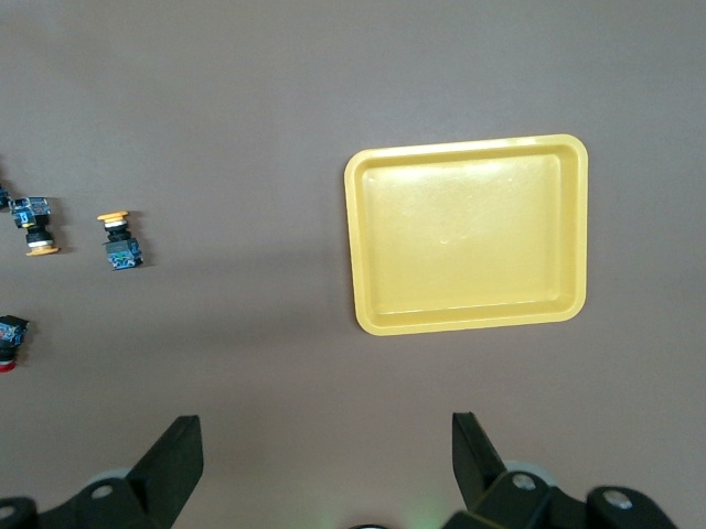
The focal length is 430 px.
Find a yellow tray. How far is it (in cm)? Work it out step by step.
Location: (467, 231)
Edge pixels: (350, 244), (586, 226)
Size in pixels = √((586 − 350)² + (244 − 226)²) = 237 px
Real size ≈ 33.2 cm
Distance from the camera = focal length × real size / size in pixels = 430 × 33.2 / 237 = 60.2 cm
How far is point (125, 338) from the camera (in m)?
0.650
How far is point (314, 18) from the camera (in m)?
0.563
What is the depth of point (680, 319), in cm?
64.1
